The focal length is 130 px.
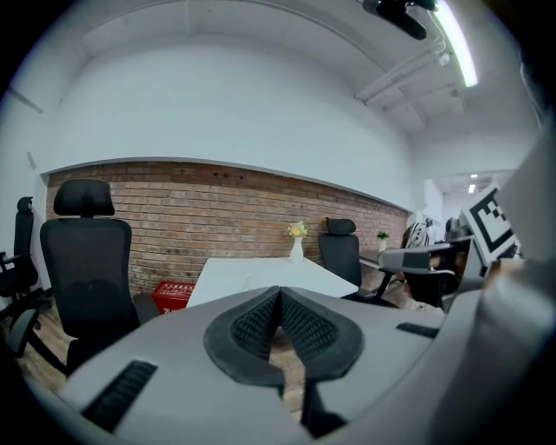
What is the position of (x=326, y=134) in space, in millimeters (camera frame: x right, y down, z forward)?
(450, -822, 1052)

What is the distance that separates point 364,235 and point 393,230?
909mm

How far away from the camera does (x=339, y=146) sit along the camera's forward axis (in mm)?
1111

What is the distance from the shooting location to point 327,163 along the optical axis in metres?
1.068

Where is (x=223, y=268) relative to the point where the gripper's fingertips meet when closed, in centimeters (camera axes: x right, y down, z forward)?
(-35.0, 24.3, 65.8)

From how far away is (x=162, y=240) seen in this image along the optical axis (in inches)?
30.84

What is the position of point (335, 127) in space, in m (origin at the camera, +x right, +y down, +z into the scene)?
(0.582, -0.958, 1.092)

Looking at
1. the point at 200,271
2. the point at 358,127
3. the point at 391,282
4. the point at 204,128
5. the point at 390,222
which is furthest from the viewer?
the point at 391,282

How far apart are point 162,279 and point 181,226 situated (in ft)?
1.532

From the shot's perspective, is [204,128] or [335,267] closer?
[204,128]

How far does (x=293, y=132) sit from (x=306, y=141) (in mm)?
131

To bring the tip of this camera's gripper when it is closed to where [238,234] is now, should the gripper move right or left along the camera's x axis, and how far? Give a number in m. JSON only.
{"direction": "left", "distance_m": 0.310}

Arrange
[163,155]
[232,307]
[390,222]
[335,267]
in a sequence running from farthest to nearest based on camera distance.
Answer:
1. [390,222]
2. [335,267]
3. [163,155]
4. [232,307]

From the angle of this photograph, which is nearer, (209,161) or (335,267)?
(209,161)

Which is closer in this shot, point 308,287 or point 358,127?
point 308,287

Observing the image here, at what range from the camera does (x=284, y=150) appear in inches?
36.27

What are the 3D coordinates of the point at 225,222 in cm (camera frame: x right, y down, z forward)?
(-39.2, 0.6, 94.2)

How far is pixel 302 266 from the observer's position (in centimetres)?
93.2

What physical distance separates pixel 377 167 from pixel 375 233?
89.7 centimetres

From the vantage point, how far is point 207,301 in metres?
0.437

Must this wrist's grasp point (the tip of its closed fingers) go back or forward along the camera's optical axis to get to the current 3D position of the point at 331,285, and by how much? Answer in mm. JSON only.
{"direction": "forward", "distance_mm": 545}

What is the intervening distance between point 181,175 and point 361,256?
184.6 cm

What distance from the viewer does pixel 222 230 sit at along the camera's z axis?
93.7 cm

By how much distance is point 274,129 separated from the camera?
0.883m

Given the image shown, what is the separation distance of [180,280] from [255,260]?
62.7 cm

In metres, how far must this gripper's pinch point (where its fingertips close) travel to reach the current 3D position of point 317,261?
1.249

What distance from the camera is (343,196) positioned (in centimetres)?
133.6
